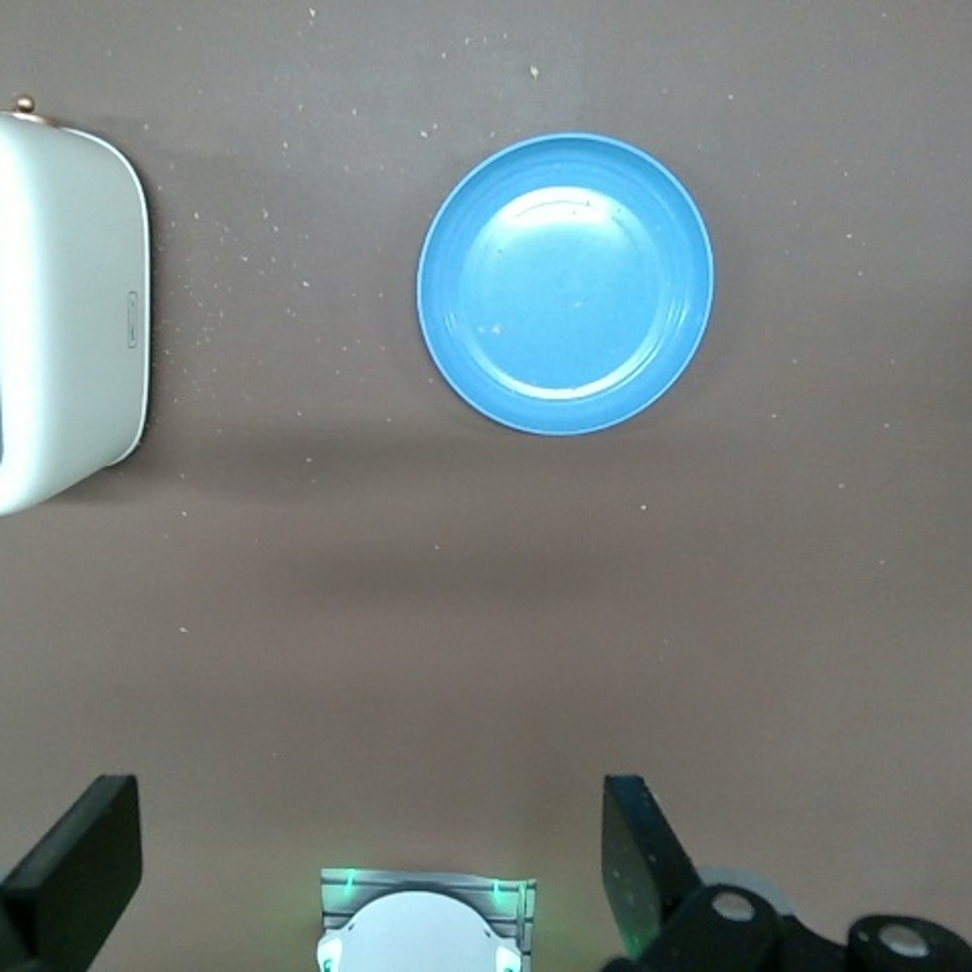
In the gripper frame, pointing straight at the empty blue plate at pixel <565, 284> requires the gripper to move up.
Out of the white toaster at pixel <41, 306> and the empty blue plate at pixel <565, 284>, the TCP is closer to the white toaster.
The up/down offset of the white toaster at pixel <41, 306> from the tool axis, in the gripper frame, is 5.5 inches up.
